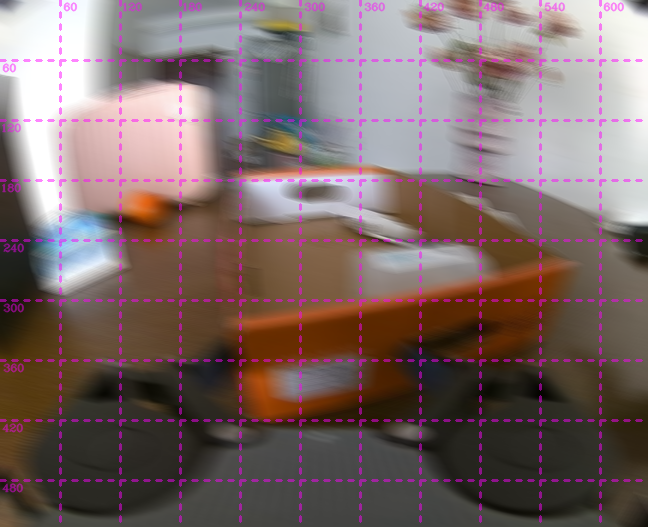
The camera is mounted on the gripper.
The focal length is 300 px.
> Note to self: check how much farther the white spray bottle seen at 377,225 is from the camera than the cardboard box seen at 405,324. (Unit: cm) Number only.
21.5
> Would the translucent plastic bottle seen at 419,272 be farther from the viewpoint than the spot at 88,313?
No.
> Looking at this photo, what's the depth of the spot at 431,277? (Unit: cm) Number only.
16.4
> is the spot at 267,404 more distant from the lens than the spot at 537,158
No.
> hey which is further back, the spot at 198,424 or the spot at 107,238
spot at 107,238
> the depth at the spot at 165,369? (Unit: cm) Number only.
8.3
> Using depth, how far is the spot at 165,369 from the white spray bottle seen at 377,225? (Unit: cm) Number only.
29.7
